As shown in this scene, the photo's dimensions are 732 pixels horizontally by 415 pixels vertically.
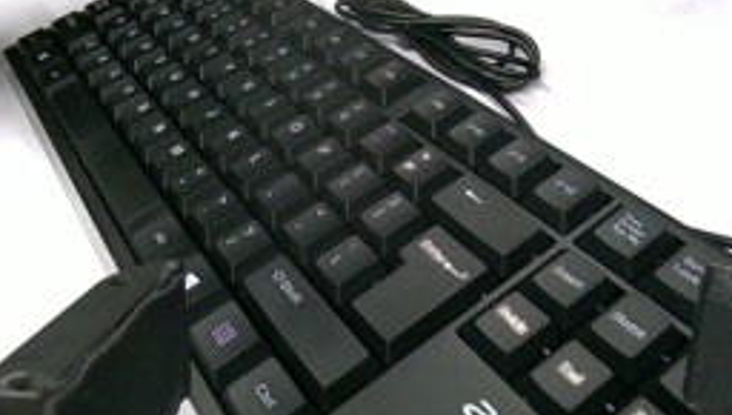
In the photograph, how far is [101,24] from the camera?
1.053 feet

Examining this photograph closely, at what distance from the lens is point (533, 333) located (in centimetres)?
14.4

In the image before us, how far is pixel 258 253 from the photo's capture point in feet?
0.604

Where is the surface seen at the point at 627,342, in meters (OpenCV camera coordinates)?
(0.059, 0.030, 0.138)

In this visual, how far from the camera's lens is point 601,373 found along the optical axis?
13.4 centimetres

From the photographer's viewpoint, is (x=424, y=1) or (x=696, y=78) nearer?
(x=696, y=78)

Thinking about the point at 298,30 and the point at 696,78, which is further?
the point at 298,30

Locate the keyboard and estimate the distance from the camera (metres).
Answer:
(341, 213), 0.191 metres

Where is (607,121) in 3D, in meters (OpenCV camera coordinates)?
(0.086, -0.030, 0.221)

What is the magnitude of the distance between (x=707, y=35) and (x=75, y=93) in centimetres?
26.3

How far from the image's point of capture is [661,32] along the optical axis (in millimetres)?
255

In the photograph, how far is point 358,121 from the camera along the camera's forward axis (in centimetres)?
21.5

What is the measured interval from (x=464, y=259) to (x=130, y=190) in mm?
123

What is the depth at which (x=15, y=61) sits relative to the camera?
1.046 feet

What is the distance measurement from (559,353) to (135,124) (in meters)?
0.183

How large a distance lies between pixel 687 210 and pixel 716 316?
0.108 m

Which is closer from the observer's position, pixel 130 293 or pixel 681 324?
pixel 130 293

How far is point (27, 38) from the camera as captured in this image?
325 millimetres
